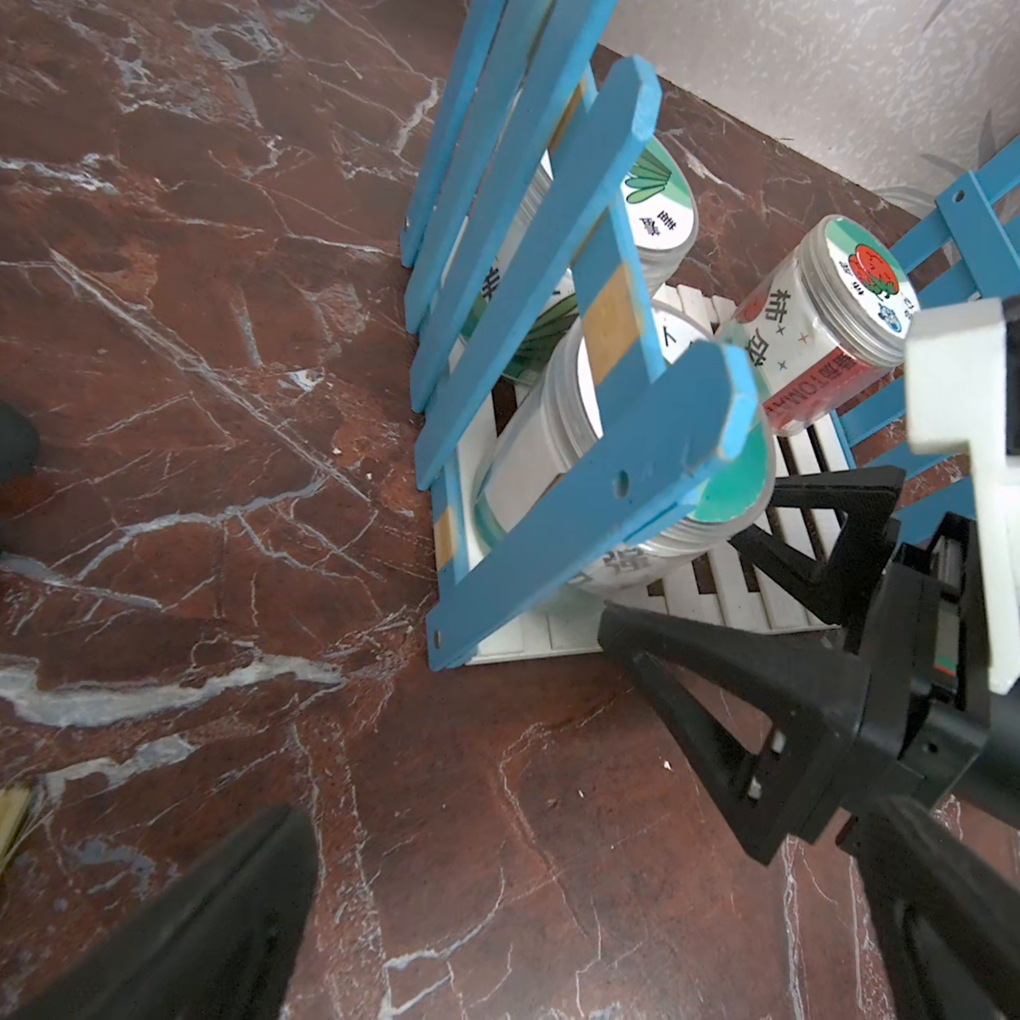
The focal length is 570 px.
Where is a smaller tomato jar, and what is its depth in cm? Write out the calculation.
Pixel: (819, 327)
Opposite edges: (780, 264), (864, 388)
Span in pixels = √((864 - 780)² + (388 - 264)²) = 150 px
Real span ≈ 7.9 cm
Distance from the camera = focal length × real span / span in pixels = 570 × 7.9 / 150 = 30.0 cm
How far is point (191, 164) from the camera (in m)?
0.251
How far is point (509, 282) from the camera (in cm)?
16.9
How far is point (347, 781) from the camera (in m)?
0.191
